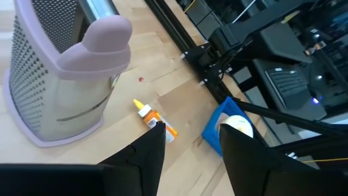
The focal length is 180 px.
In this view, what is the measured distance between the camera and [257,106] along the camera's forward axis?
1.713ft

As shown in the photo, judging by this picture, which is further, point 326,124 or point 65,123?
point 326,124

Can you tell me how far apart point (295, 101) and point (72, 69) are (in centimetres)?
92.2

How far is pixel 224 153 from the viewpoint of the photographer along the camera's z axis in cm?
9.5

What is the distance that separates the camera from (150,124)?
37.9 cm

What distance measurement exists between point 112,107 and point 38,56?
0.721 ft

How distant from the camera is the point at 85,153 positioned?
11.81 inches

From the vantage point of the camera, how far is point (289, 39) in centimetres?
97.3

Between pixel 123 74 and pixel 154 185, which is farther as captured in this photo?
pixel 123 74

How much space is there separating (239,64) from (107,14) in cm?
77.6

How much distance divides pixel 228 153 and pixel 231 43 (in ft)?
1.466

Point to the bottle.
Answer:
(154, 121)

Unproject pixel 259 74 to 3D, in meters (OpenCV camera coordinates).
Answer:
(0.368, -0.110, 0.772)

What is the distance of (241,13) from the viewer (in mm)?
813

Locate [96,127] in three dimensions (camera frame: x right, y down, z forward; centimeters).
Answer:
(-14.8, 5.2, 32.7)

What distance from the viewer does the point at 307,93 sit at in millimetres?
983

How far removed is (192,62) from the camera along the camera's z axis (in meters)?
0.571
